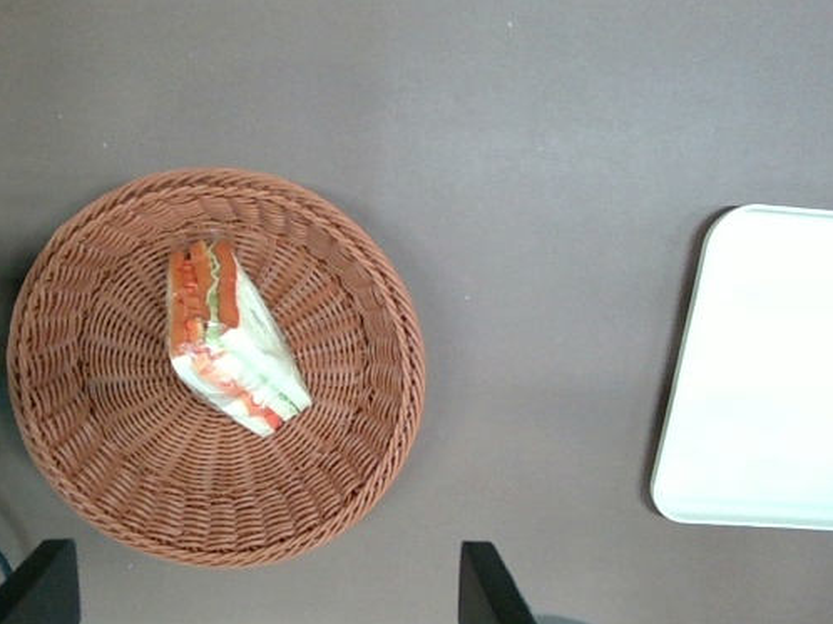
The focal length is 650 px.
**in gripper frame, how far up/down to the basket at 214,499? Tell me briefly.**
You'd move 13.3 centimetres down.

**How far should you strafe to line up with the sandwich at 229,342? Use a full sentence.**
The side offset from the fingertips to the sandwich at 229,342 works out to 4.0 centimetres to the left.

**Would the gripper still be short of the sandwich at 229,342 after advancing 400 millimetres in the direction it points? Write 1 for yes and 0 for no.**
0

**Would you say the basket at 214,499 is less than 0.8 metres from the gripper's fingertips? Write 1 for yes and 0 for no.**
1

